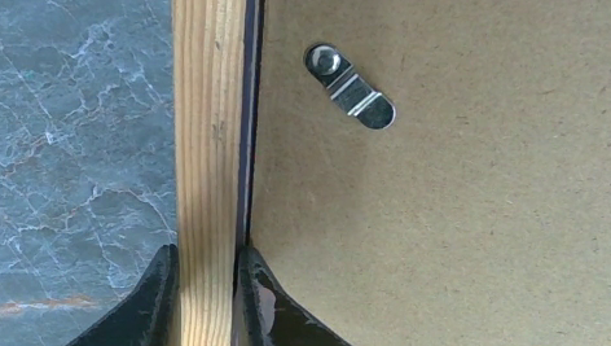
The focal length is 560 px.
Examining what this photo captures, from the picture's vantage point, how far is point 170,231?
0.525ft

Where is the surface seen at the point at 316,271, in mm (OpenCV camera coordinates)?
(2, 28, 159)

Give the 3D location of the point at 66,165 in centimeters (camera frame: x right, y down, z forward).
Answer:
(-6.9, -0.2, 15.3)

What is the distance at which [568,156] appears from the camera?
0.133 meters

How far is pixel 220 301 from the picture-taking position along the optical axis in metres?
0.151

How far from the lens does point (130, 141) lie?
14.6cm

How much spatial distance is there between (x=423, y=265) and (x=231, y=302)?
52 mm

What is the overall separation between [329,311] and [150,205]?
0.060 m

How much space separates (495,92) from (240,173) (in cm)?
6.0

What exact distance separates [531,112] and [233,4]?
0.222 feet

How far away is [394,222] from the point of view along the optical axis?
5.81 inches

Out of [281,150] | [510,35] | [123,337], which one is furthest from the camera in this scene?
[281,150]

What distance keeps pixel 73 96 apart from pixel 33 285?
8.1 cm

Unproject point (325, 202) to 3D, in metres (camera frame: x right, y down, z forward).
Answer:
(0.005, 0.008, 0.148)

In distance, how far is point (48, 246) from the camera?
0.563 feet

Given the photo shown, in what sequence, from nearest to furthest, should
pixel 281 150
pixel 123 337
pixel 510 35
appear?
1. pixel 123 337
2. pixel 510 35
3. pixel 281 150

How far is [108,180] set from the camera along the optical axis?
154 mm

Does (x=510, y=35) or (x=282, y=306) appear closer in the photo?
(x=282, y=306)

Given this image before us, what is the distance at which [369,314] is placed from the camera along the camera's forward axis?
0.534ft

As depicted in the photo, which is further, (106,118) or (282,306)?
(106,118)

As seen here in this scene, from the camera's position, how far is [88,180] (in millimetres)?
155

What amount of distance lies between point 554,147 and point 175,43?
8.7 centimetres
